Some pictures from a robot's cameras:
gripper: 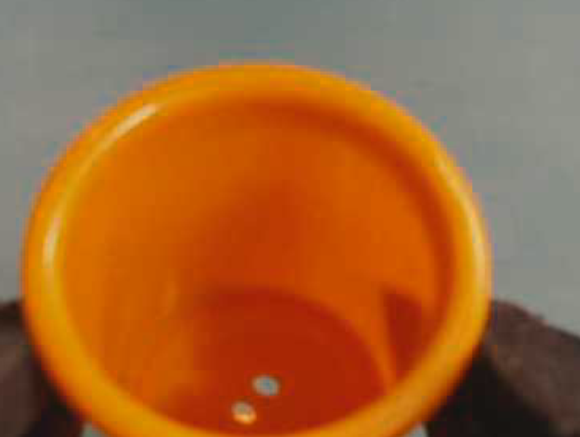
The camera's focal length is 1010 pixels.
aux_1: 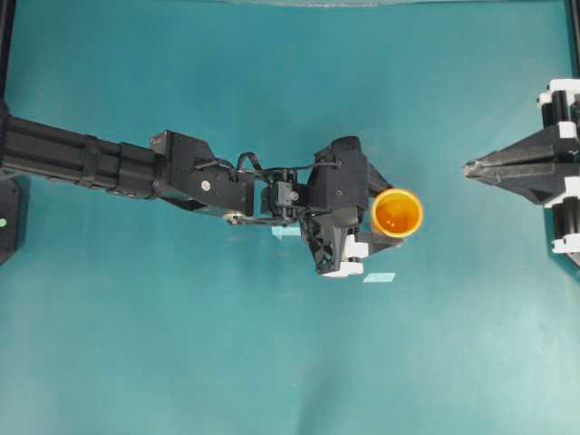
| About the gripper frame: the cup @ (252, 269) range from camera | 6.1 inches |
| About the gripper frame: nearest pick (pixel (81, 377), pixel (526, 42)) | Pixel (81, 377) |
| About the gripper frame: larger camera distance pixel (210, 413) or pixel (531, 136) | Pixel (531, 136) |
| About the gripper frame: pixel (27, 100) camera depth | 10.9 inches |
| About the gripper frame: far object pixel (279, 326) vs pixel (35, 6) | Pixel (35, 6) |
